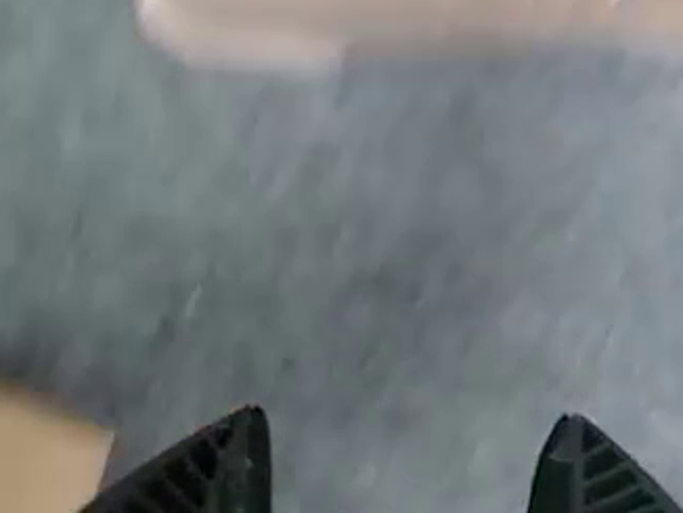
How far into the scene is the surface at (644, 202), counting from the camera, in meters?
It's roughly 0.369 m from the lens.
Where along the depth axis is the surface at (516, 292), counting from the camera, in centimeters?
Roughly 34.6 cm.
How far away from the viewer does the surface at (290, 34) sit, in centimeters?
The camera is 29.1 cm from the surface at (290, 34).
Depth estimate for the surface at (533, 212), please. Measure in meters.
About 0.345 m.
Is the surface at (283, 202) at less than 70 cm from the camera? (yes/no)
yes
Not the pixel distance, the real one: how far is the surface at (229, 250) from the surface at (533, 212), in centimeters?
Just about 11.7 cm.
